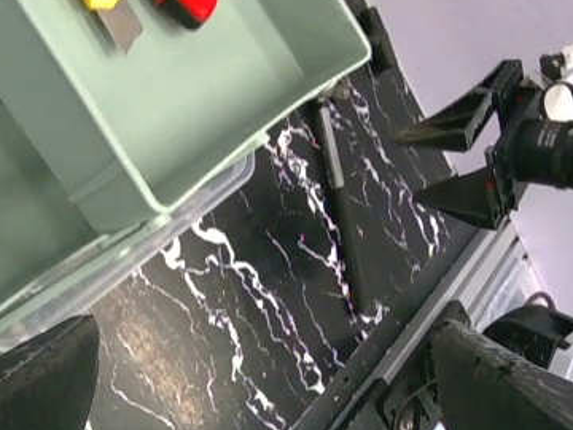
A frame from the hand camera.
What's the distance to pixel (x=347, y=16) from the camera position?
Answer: ~31.7 cm.
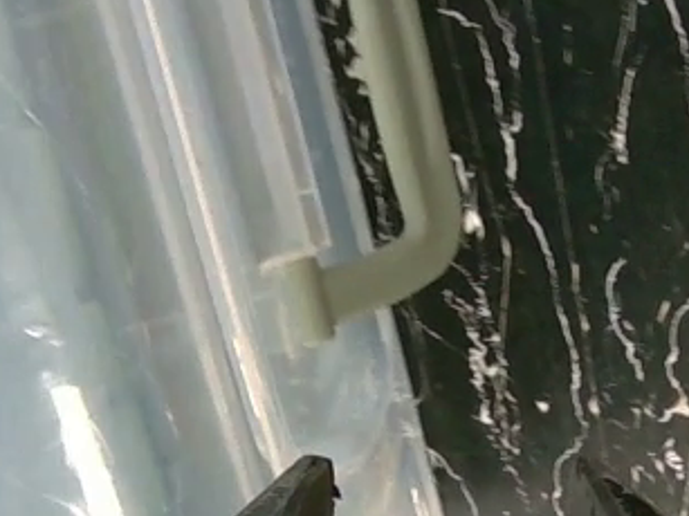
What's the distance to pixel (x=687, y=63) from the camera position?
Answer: ~23.5 cm.
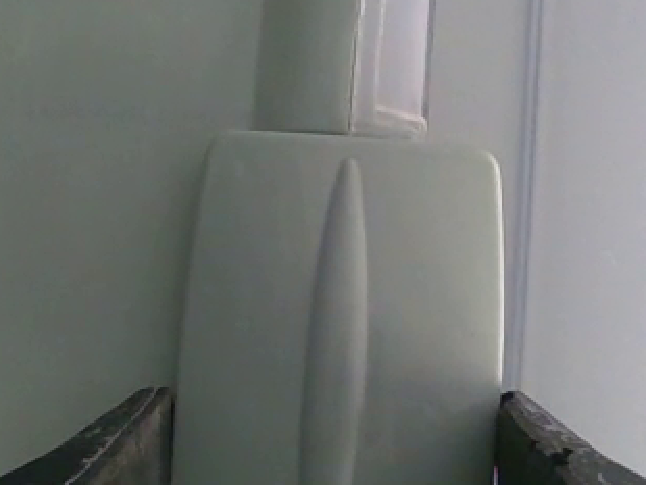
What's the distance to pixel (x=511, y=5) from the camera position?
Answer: ~17.8 cm.
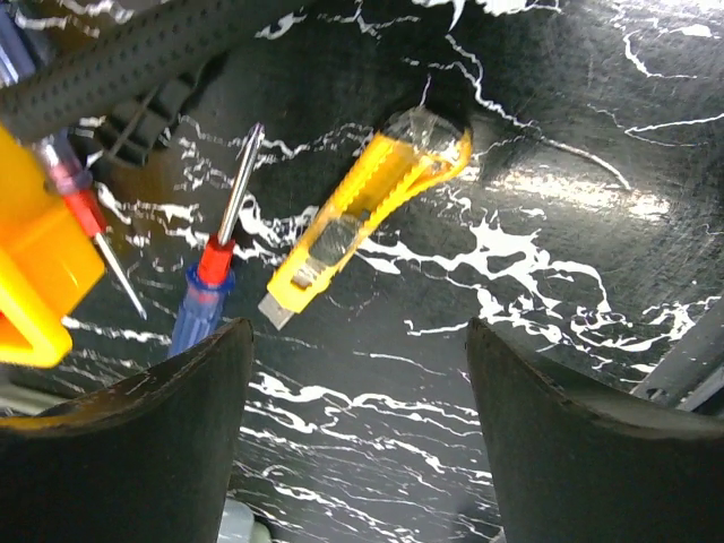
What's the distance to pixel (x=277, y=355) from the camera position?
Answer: ~27.8 cm.
